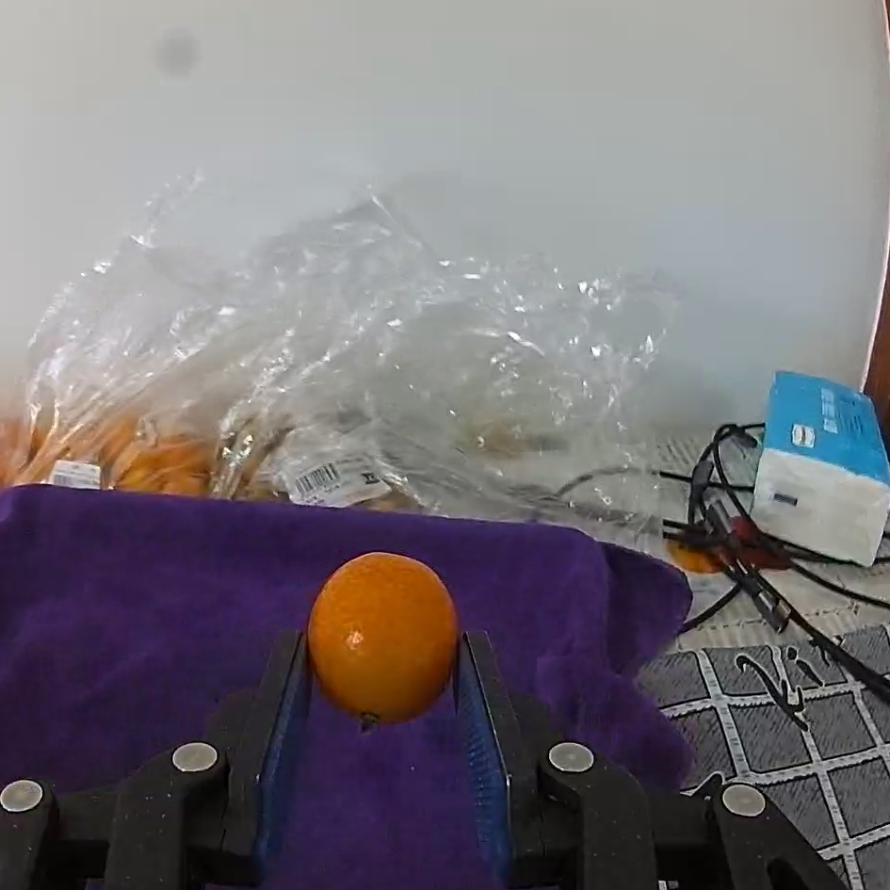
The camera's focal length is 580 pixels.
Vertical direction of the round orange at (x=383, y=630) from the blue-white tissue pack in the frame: down
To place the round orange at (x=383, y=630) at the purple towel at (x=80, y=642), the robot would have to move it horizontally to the left in the image.
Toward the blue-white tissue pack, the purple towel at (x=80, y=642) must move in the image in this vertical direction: up.
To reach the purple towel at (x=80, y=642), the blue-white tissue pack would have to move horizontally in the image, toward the left.
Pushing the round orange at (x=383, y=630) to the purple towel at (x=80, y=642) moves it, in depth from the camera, farther
